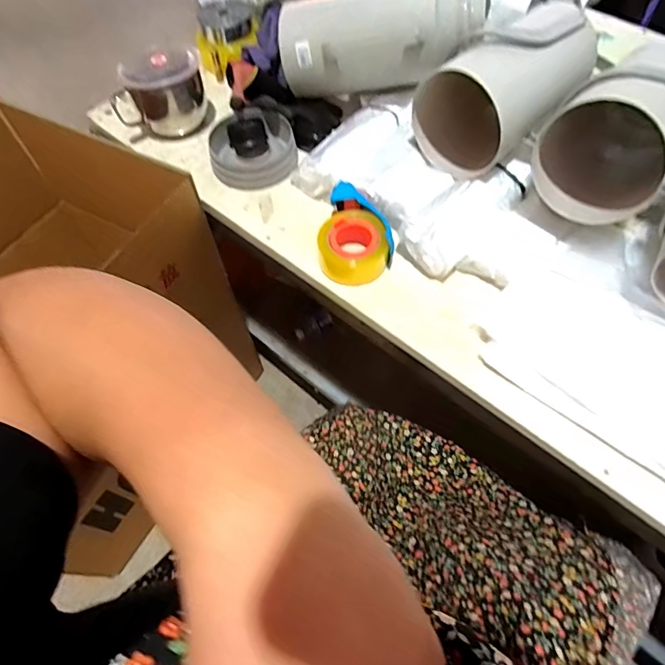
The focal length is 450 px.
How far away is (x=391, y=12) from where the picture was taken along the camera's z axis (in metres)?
0.741

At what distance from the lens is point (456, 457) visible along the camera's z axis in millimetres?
715

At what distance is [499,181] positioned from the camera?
0.722 meters

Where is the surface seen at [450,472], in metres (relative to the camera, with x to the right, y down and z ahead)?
(0.190, 0.227, 0.702)

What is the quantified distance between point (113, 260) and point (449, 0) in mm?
650

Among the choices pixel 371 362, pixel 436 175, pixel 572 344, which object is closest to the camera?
pixel 572 344

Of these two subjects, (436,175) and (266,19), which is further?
(266,19)

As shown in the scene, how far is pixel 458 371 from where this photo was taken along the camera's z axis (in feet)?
2.146

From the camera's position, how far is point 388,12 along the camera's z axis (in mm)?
741

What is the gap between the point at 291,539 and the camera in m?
0.130

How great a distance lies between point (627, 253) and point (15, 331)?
0.723m

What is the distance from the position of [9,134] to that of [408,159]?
0.766m

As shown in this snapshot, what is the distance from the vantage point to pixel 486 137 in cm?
66.5

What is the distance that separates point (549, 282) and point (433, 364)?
0.196 m

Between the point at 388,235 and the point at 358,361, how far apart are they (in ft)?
2.048

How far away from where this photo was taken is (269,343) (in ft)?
3.826

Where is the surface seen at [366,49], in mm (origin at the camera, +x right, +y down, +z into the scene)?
(57, -459, 781)

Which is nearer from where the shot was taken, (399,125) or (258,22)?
(399,125)

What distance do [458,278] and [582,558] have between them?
0.409 meters

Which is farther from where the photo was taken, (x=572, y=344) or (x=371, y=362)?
(x=371, y=362)

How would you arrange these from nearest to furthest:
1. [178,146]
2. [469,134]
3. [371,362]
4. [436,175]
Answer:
[469,134], [436,175], [178,146], [371,362]

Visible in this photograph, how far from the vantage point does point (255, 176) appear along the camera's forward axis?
0.816m

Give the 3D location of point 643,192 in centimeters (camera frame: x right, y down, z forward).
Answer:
(39.5, -17.4, 58.7)
